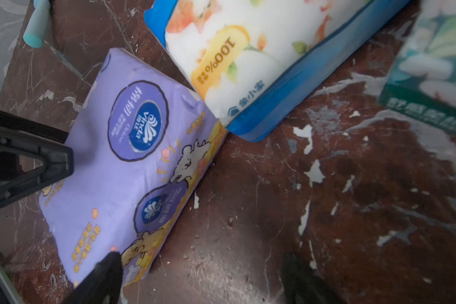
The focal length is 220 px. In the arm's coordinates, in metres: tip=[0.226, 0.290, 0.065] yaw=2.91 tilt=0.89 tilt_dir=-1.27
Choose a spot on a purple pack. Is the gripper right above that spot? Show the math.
Purple pack: pixel (146, 138)
Spot straight below the gripper: (246, 243)
Error right in the image ≈ -0.035 m
Error up in the image ≈ 0.056 m
Image right, in the arm's axes = (cos(yaw), sin(yaw)) = (cos(2.91), sin(2.91)) = (-0.973, 0.230)
Image up, in the arm's axes = (-sin(yaw), cos(yaw)) = (-0.230, -0.973)
Move = error right × image right + error up × image up = -0.035 × (-0.973, 0.230) + 0.056 × (-0.230, -0.973) = (0.021, -0.063) m
Goal = tip + move = (0.226, 0.290) + (0.021, -0.063) = (0.247, 0.227) m
Distance to move = √(0.021² + (-0.063)²) = 0.066 m
Lined up (within 0.02 m)? 0.066 ≥ 0.02, so no
